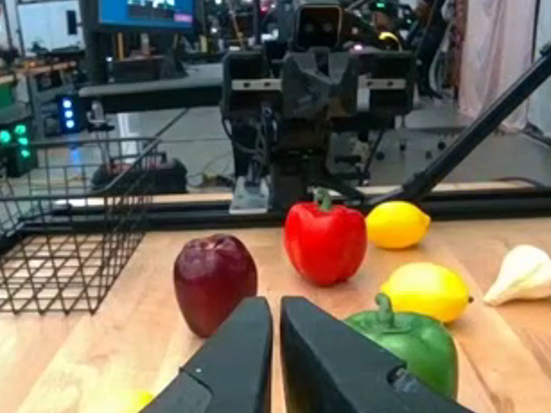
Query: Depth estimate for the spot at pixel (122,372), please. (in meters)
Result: 0.440
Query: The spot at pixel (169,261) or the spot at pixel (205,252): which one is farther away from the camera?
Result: spot at pixel (169,261)
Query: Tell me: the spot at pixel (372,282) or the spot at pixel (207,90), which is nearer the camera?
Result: spot at pixel (372,282)
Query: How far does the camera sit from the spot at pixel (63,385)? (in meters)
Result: 0.422
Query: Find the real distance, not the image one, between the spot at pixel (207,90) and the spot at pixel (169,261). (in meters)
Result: 0.770
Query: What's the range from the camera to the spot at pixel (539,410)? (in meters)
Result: 0.386
